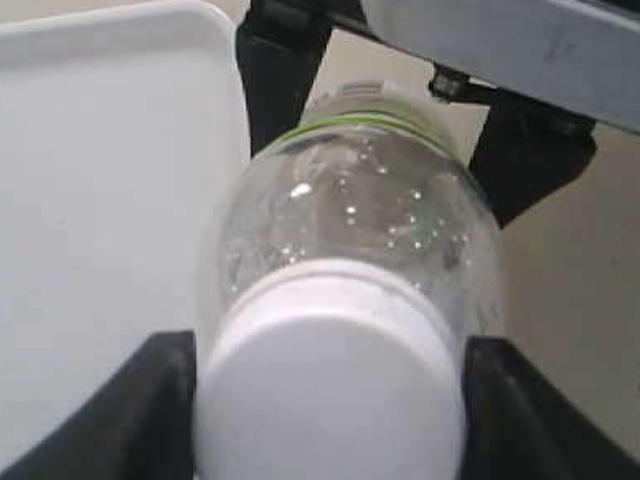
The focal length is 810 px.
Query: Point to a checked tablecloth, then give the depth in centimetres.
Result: There isn't a checked tablecloth in this view.
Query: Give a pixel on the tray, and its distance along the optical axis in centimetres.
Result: (53, 235), 40.4cm
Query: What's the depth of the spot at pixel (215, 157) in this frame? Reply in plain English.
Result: Maybe 37.3cm.
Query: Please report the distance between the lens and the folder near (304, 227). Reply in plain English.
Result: I can't see the folder here.
